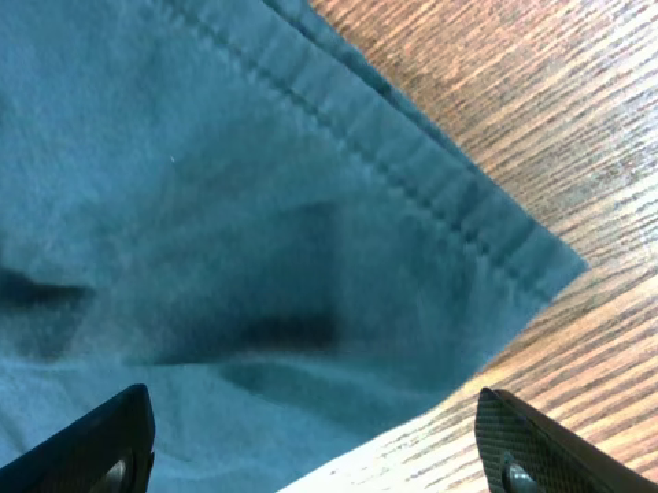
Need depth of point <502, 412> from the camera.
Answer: It's about 3.3 in away.
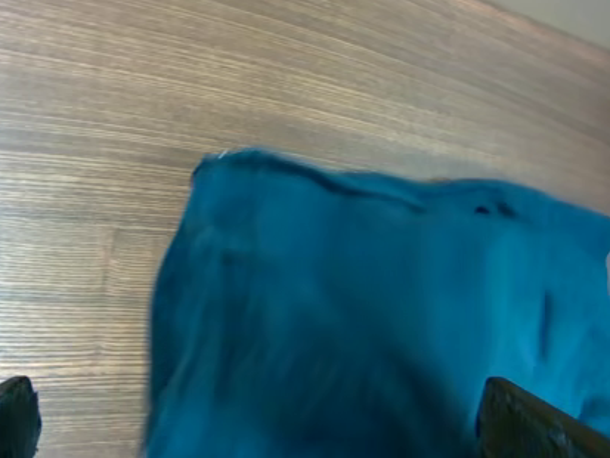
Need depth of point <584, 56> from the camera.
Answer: It's about 22.9 in away.
